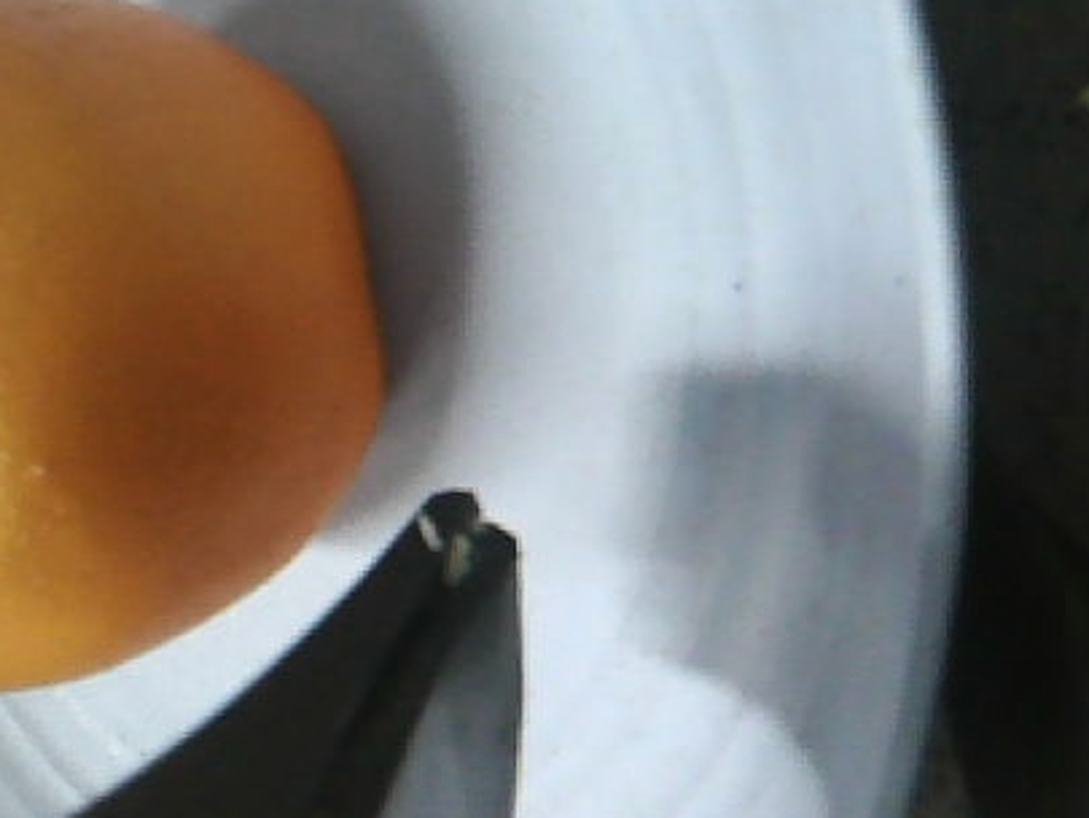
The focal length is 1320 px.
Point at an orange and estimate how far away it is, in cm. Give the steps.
Pixel: (111, 356)
Edge pixels: (110, 1), (110, 663)
Span in pixels = 663 - 1 = 662 px
Real span ≈ 6.8 cm
Depth = focal length · real span / span in pixels = 1320 · 6.8 / 662 = 13.6 cm
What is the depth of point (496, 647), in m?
0.112
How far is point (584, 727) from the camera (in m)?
0.157
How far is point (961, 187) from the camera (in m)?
0.129
